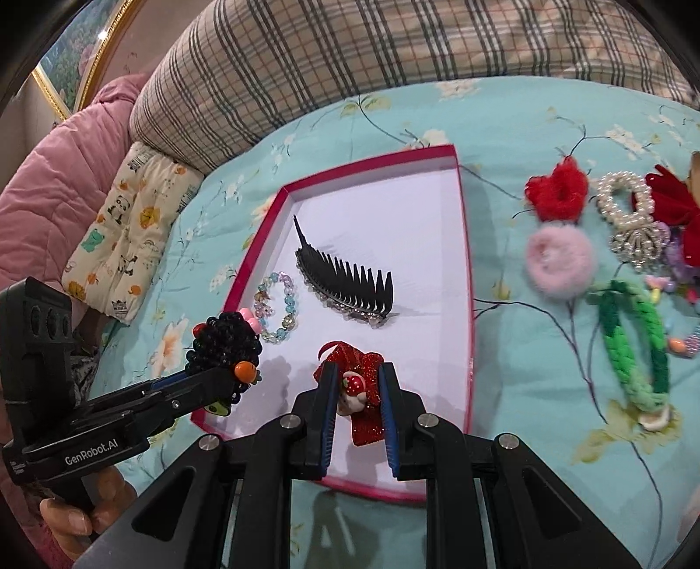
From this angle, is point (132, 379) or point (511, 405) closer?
point (511, 405)

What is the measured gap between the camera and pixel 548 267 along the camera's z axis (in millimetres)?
128

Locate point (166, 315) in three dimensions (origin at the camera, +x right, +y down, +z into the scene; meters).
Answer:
(-0.306, 0.025, 0.358)

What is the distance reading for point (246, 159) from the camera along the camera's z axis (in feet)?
1.470

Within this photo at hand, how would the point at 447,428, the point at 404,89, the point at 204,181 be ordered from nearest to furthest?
the point at 447,428 → the point at 404,89 → the point at 204,181

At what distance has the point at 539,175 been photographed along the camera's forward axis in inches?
6.89

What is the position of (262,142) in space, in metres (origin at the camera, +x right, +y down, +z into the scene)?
(-0.179, -0.301, 0.432)

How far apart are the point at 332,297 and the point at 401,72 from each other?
0.353 m

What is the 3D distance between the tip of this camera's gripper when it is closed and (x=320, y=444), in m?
0.060

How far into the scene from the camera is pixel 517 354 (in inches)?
5.17

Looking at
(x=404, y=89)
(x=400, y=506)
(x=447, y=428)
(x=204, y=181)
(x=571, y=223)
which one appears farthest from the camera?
(x=204, y=181)

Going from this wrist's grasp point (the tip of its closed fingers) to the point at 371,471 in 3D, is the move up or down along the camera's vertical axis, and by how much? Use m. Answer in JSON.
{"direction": "down", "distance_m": 0.064}

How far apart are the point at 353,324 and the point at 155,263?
1.892 feet

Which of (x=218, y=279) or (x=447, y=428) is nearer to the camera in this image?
(x=447, y=428)

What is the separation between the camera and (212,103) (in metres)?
0.366

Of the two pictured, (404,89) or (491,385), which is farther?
(404,89)

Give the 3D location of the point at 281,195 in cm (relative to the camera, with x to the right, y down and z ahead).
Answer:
(-9.1, -12.9, 30.6)

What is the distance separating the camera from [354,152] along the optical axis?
0.983ft

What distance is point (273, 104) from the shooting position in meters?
0.378

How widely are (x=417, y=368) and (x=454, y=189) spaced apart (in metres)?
0.167

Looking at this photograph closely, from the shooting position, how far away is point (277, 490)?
1.98 inches

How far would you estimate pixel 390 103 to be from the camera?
294 millimetres

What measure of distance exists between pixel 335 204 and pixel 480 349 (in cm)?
21.7

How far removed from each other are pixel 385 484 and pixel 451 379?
0.073 metres

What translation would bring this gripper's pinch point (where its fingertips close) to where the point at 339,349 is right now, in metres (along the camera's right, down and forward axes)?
(-0.009, -0.012, 0.003)

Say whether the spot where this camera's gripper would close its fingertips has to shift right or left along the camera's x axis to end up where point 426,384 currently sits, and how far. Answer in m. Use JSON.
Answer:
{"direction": "right", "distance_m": 0.041}

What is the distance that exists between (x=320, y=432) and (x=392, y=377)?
0.137 feet
